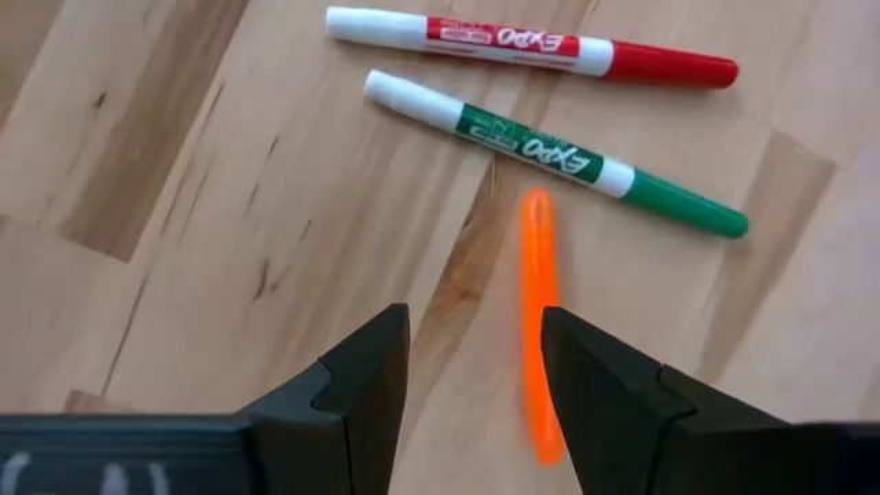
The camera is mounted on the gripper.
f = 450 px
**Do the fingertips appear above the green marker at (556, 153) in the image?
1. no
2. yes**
1

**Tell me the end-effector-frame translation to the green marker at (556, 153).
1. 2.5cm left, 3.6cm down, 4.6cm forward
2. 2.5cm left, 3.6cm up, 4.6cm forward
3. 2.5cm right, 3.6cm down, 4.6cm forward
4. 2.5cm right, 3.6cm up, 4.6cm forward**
4

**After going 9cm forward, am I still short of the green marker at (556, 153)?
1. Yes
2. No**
2

